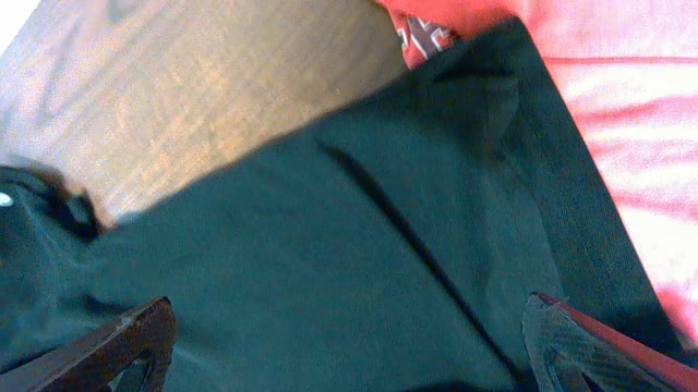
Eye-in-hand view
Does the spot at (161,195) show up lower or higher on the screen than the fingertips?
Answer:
higher
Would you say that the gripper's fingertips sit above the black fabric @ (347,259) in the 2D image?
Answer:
no
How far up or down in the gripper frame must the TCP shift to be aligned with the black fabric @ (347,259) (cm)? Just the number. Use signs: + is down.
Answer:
6.5
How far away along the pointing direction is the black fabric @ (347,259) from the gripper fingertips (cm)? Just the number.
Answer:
12.3
